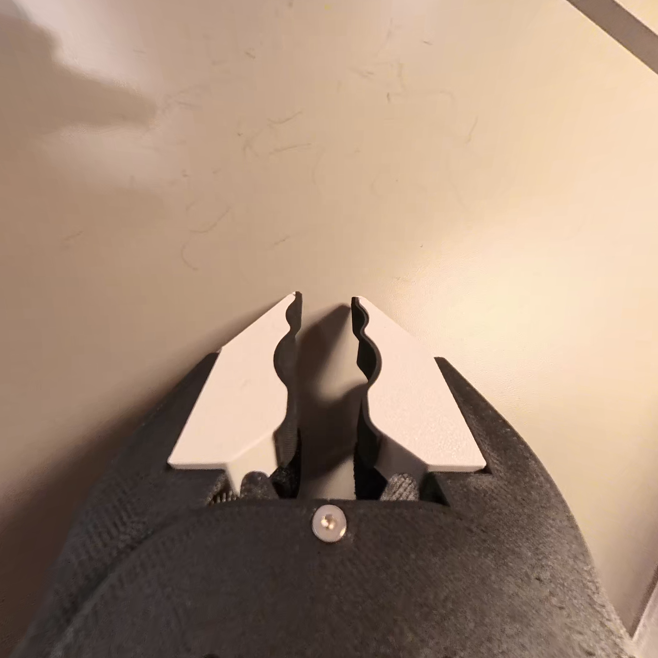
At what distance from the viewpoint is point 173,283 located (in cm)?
14.8

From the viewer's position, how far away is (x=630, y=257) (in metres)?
0.192

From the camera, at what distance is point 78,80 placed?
16.8 cm

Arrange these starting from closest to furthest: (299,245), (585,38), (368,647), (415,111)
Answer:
(368,647), (299,245), (415,111), (585,38)

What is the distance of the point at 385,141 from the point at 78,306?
201mm

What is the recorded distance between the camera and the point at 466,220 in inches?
7.14

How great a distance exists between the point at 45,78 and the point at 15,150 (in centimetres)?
5.1

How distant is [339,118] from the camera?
18.7 centimetres

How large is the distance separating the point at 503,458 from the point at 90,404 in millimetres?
161

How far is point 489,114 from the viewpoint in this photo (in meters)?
0.206

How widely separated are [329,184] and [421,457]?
162 millimetres

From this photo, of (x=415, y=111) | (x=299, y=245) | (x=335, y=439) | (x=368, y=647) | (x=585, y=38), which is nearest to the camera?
(x=368, y=647)

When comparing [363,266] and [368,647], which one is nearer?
[368,647]

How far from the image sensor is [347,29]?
0.207 m

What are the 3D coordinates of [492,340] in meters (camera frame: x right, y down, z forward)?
(0.094, 0.006, 0.164)

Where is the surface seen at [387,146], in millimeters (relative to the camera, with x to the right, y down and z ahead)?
(38, -120, 187)

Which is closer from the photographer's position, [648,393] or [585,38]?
[648,393]

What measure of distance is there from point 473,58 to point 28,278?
32.5 centimetres

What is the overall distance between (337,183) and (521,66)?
0.632 feet

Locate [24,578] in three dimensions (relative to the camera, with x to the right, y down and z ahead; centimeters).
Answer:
(-11.9, 9.7, 11.3)

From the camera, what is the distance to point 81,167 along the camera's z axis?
0.510 feet

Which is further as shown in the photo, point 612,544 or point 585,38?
point 585,38

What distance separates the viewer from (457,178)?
0.619 ft
